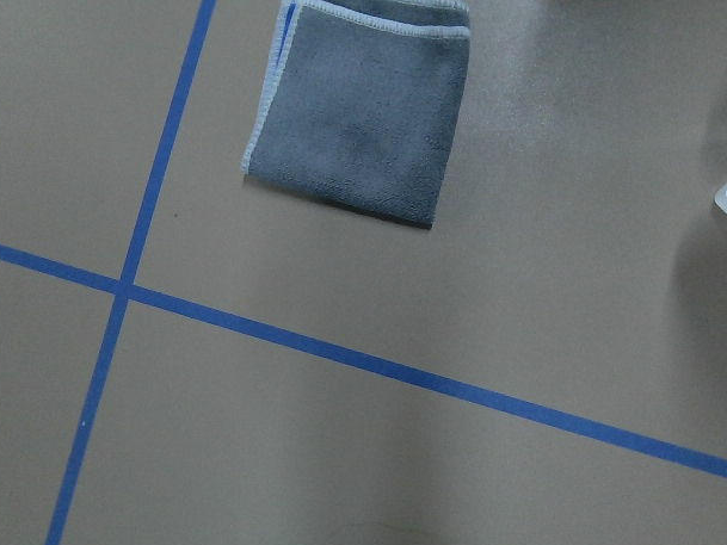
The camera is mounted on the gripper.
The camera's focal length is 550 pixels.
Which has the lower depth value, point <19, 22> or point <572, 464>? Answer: Point <572, 464>.
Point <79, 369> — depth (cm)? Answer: ~36.7 centimeters.
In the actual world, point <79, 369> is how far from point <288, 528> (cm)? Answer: ~17.3 centimeters.
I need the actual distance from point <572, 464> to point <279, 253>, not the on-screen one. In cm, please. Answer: ~21.7 centimeters.
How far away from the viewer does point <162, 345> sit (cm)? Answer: ~36.0 centimeters.
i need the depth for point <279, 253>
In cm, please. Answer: ~35.2 centimeters.
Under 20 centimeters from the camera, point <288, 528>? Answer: No.
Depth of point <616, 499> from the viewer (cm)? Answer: ~31.7 centimeters.
